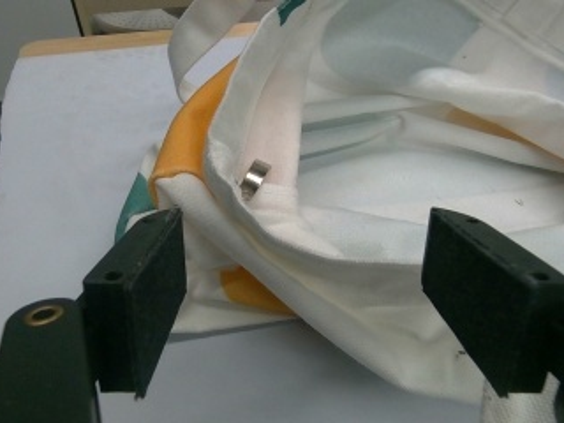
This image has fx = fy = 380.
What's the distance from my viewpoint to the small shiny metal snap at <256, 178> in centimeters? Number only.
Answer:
16.7
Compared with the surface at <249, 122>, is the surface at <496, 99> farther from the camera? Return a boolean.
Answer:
true
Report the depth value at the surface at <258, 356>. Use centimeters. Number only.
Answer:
17.2
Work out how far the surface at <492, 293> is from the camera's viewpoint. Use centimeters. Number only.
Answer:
8.0
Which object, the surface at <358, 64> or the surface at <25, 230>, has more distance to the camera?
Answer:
surface at <358, 64>
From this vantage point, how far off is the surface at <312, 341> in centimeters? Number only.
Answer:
18.0
